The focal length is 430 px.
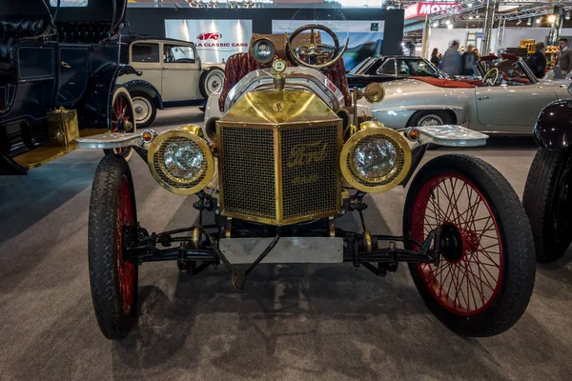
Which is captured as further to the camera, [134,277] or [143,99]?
[143,99]

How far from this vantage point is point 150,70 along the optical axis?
26.5 ft

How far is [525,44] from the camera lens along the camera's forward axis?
41.9 feet

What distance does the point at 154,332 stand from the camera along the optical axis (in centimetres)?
204

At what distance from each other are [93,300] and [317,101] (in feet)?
4.28

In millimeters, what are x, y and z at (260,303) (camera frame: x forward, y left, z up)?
(2266, 132, -592)

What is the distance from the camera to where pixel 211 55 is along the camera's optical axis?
1300cm

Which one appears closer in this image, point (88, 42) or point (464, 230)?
point (464, 230)

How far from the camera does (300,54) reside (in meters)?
3.28

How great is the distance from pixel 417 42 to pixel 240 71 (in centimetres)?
2816

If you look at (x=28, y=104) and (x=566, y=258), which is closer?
(x=566, y=258)

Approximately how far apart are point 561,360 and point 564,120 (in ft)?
4.35

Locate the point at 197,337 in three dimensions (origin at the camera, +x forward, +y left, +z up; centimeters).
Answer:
(200, 41, -68)

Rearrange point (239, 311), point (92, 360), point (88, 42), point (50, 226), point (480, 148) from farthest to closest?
point (480, 148)
point (88, 42)
point (50, 226)
point (239, 311)
point (92, 360)

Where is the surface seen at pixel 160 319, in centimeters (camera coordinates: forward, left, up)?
(214, 62, -64)

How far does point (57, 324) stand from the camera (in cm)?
212

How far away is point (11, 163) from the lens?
3.06 metres

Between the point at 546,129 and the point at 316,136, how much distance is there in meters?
1.47

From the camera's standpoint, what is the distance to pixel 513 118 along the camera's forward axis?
19.1ft

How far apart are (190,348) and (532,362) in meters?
1.47

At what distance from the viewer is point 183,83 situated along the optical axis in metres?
8.70

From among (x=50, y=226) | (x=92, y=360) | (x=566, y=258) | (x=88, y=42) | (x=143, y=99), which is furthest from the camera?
(x=143, y=99)

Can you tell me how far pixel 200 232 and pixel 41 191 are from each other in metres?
2.96
